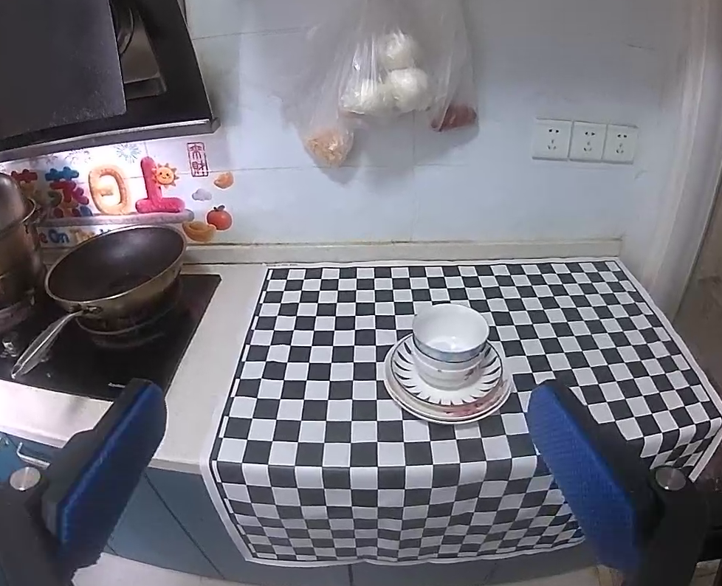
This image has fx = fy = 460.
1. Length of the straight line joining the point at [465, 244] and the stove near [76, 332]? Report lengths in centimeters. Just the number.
96
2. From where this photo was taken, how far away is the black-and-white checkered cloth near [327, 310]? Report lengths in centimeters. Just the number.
94
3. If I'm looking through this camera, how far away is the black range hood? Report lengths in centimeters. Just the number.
57
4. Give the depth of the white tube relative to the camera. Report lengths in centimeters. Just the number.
not visible
